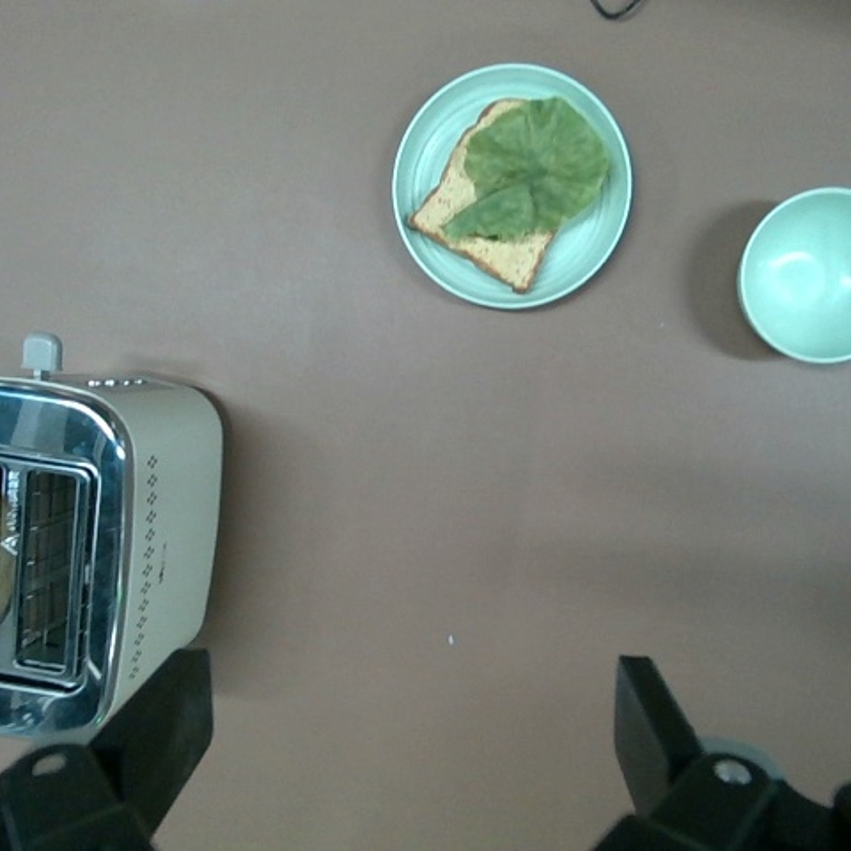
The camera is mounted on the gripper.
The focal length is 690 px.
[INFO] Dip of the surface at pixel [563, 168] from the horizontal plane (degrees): 1°
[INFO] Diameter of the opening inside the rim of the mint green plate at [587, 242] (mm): 189 millimetres
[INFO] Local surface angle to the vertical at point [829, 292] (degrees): 80°
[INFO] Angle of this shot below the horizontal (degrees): 83°
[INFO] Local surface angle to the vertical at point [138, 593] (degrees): 2°
